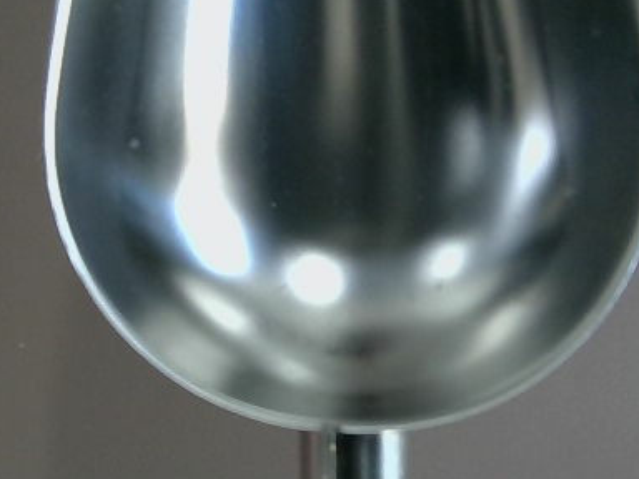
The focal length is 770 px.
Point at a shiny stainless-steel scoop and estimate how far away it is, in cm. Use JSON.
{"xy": [353, 145], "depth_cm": 12.2}
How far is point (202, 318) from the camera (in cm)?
12.3
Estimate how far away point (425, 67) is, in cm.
12.1
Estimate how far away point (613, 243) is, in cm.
13.3
